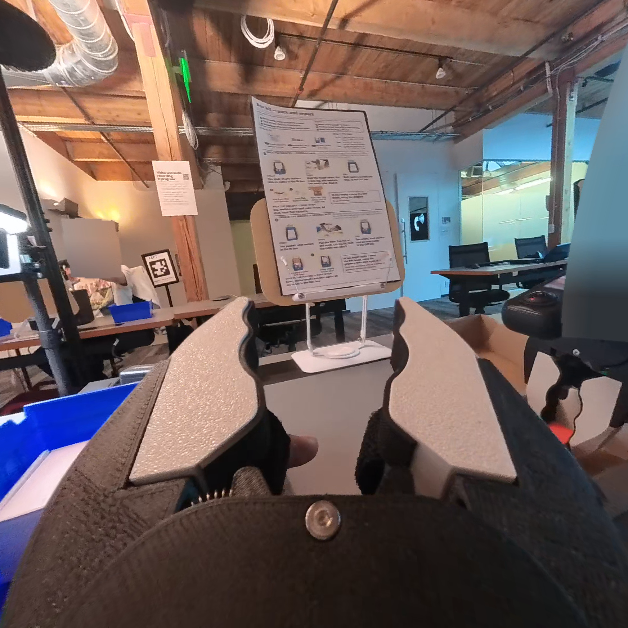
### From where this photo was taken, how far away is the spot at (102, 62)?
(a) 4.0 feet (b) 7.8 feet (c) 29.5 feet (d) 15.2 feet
b

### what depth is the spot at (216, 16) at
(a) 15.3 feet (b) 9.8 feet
b

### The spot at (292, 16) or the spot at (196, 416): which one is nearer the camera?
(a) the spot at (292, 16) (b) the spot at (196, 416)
b

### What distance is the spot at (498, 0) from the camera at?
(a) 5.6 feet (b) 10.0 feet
b

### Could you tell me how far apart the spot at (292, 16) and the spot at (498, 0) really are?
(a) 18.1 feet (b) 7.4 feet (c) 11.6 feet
b

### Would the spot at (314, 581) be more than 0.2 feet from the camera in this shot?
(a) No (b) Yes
a

